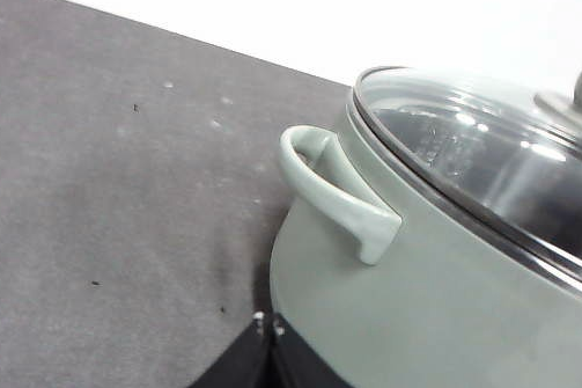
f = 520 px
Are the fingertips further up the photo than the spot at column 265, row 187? no
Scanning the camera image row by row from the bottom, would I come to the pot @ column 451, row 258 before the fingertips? no
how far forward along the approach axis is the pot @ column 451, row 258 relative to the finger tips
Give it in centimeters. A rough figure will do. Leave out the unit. 7
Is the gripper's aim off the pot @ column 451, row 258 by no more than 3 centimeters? no
